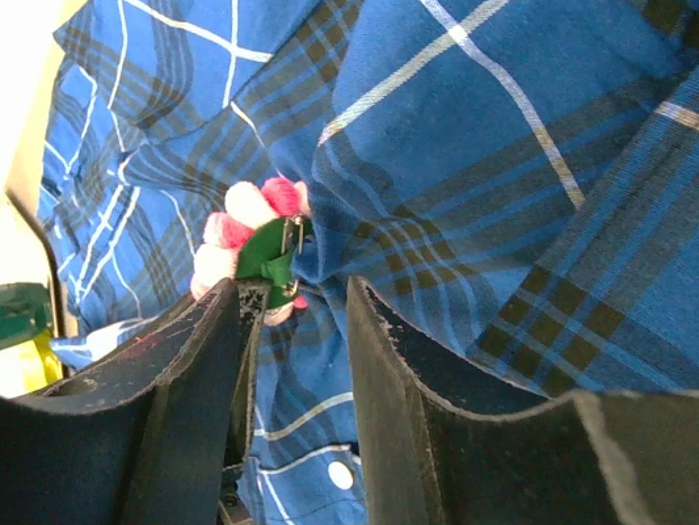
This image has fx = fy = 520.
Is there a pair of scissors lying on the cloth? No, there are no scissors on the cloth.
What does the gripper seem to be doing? It seems to be reaching for or handling a pink and cream fluffy item on a plaid shirt.
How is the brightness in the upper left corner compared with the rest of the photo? The upper left corner is much brighter and looks washed out.
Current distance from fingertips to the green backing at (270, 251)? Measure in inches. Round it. 2 in.
